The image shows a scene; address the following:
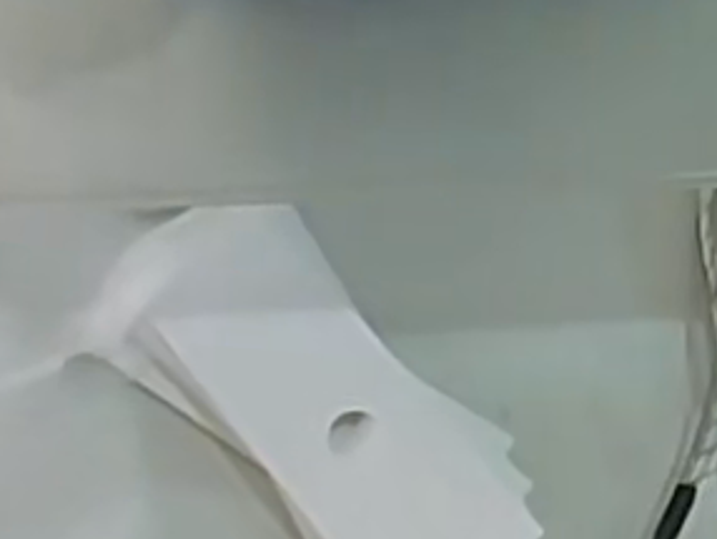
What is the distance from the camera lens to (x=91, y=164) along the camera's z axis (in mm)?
490

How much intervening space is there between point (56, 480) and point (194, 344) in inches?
2.37

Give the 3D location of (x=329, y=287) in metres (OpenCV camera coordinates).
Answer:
(-0.009, 0.006, 0.494)

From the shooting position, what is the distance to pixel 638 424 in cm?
48.2

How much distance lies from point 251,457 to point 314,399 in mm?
27

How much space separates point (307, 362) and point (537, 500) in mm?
87

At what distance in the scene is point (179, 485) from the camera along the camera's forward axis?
1.556 feet

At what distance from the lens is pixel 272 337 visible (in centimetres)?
48.6

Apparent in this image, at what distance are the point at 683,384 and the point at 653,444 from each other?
0.024 metres

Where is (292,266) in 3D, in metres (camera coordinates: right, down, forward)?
(-0.022, -0.001, 0.498)

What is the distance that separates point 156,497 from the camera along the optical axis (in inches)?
18.53

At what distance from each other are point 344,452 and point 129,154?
0.408 ft

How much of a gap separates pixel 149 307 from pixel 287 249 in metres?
0.050

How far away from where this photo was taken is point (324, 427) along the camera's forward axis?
47.0 cm

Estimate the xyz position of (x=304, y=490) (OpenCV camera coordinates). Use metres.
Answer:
(-0.016, 0.069, 0.464)

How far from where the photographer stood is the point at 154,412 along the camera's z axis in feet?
1.601

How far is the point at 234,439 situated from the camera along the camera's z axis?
1.573ft

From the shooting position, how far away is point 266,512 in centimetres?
47.1
